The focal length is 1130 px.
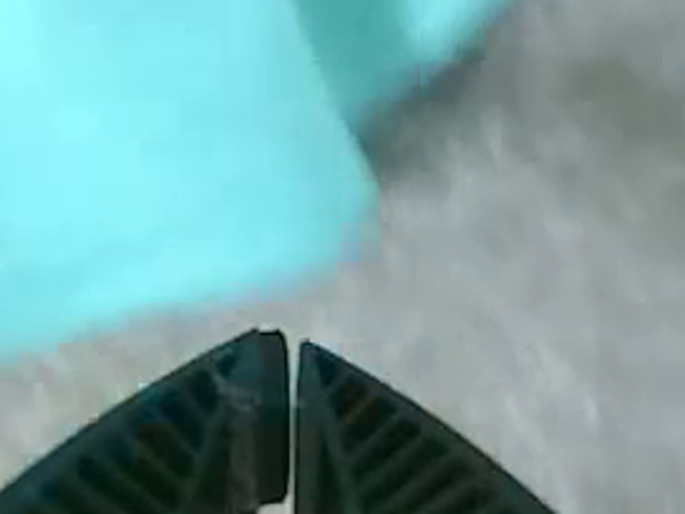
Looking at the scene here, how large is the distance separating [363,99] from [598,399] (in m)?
0.071

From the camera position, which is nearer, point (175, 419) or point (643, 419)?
point (175, 419)

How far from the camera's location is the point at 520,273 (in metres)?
0.188

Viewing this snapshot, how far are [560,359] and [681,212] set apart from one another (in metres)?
0.033

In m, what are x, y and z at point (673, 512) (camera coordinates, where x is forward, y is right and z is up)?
(0.209, 0.060, -0.046)

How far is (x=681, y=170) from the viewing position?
0.179m

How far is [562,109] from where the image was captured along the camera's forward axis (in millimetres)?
175

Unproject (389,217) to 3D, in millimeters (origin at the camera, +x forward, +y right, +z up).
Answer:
(184, 8, 6)

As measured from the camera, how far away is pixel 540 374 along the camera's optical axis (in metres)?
0.197

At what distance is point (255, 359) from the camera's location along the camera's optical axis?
0.129 metres

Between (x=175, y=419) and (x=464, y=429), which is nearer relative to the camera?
(x=175, y=419)

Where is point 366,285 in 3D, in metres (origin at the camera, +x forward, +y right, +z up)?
(0.190, 0.004, -0.005)

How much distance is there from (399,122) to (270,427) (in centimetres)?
6.8

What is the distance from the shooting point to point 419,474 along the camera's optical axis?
0.110 metres

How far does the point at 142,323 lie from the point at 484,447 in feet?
0.210

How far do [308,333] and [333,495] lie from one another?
0.082 meters

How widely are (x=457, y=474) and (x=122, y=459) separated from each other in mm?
32

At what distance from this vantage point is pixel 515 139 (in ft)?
0.581

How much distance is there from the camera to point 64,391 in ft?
0.660

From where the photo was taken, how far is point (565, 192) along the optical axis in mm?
181
